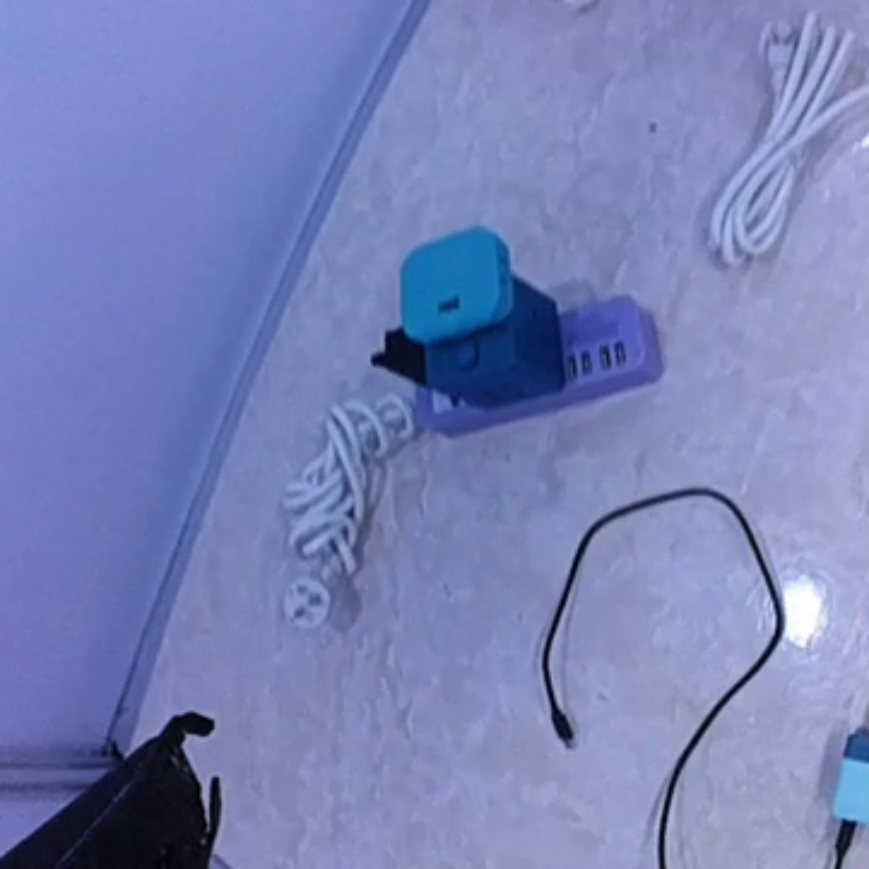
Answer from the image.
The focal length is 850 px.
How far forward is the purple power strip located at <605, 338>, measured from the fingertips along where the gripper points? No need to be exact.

39 centimeters

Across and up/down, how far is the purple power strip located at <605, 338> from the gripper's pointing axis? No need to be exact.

right: 4 centimeters; down: 12 centimeters

